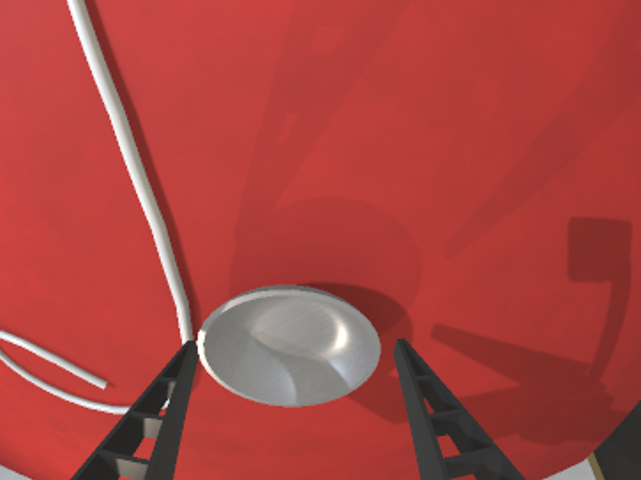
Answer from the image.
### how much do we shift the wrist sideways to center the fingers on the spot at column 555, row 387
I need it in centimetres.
22.9cm to the right

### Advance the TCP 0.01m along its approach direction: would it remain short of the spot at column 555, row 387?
yes

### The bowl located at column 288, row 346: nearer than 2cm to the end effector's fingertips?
no

